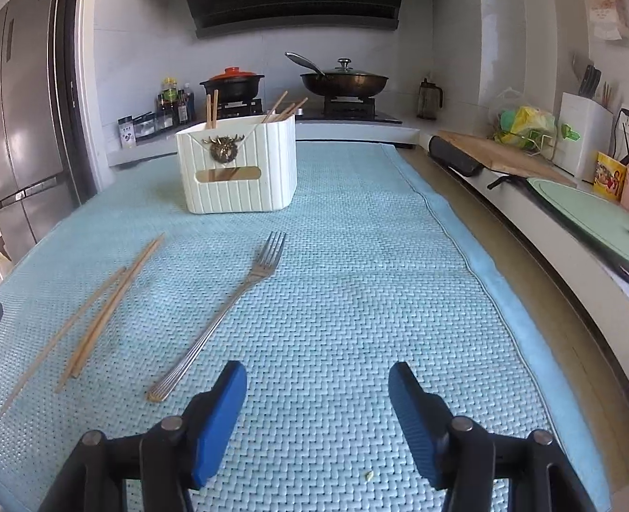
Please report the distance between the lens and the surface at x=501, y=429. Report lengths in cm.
13.6 cm
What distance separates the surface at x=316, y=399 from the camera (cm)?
16.8 cm
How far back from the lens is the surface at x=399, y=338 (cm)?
21.1 cm
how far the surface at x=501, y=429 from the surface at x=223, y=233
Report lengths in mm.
347 mm
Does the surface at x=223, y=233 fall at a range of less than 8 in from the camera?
Nope
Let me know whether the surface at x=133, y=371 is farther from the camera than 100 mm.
Yep
